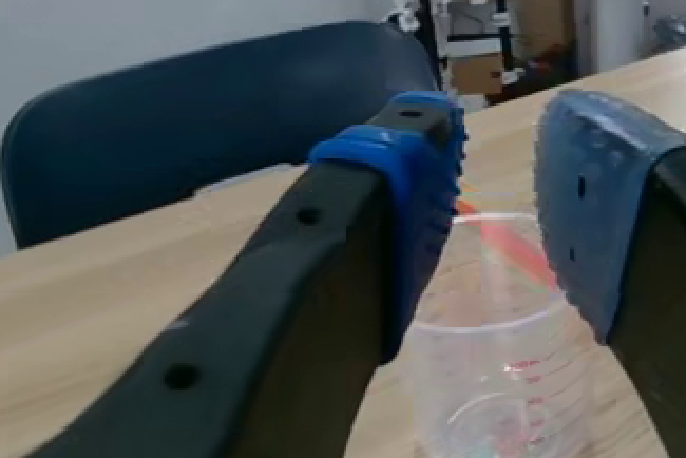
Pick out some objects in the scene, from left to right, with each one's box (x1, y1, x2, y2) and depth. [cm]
1. dark blue chair: [2, 21, 437, 249]; 77.1 cm
2. cardboard box: [450, 55, 502, 95]; 254.9 cm

